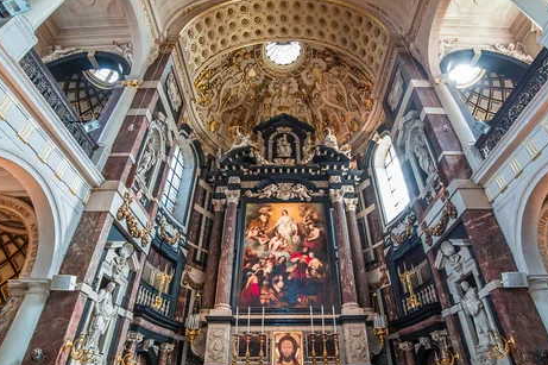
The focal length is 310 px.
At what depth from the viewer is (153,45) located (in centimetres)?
1152

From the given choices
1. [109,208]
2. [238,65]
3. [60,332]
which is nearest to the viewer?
[60,332]

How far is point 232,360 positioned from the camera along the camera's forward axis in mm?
9145

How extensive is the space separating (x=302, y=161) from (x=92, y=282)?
414 inches

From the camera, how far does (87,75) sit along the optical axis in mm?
12116

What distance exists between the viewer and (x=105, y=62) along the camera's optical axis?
1125cm

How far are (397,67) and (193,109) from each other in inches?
343

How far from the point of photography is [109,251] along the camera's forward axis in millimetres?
7349

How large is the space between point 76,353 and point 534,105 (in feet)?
31.9

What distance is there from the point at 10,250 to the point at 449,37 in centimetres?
1614

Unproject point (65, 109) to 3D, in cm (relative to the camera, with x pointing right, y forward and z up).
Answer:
(-458, 703, 158)

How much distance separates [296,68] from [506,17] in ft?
30.8

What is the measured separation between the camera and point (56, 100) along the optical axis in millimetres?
6752

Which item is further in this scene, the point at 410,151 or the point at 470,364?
the point at 410,151

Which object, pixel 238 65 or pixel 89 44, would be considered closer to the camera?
pixel 89 44

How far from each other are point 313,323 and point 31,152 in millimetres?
8803

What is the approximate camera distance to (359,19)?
13.6m

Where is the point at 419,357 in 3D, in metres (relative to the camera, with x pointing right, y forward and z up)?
(4.38, 8.87, -5.28)

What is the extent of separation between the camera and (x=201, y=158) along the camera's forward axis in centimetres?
1478

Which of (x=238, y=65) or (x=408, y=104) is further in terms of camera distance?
(x=238, y=65)

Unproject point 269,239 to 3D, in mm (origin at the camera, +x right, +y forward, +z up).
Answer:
(-173, 12163, -2299)

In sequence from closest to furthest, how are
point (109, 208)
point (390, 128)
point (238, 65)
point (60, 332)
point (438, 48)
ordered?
point (60, 332) → point (109, 208) → point (438, 48) → point (390, 128) → point (238, 65)

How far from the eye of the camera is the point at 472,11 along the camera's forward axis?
1086 cm
